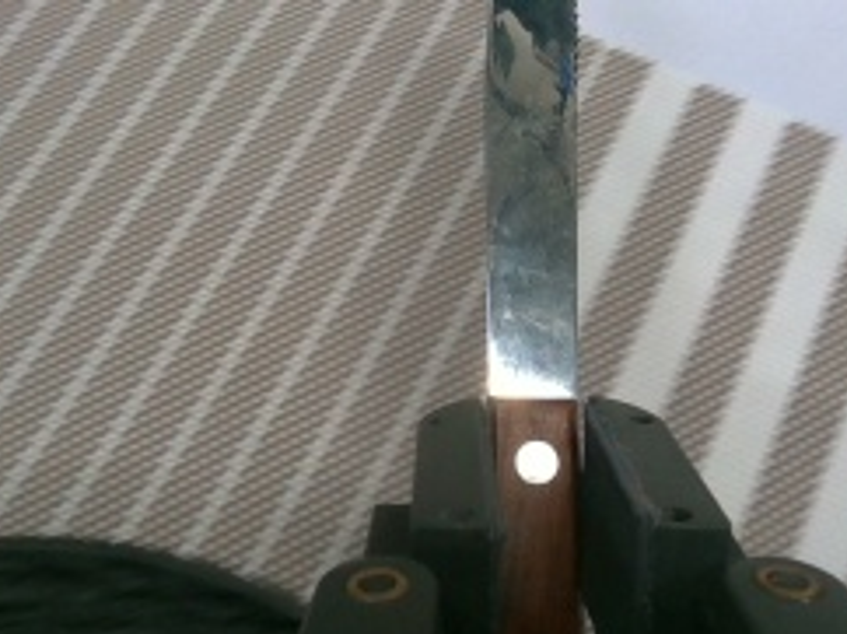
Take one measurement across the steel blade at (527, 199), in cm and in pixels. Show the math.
Actual size: about 1.1 cm
Opposite edges: (488, 199), (575, 199)
Size in pixels = 575 - 488 = 87 px
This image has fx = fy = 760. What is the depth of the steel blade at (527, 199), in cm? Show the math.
Distance = focal length * actual size / size in pixels = 760 * 1.1 / 87 = 9.6 cm
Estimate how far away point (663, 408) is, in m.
0.15
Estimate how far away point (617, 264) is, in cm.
16.1
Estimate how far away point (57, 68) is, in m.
0.17
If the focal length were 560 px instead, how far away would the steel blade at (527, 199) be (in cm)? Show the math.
Distance = focal length * actual size / size in pixels = 560 * 1.1 / 87 = 7.1 cm
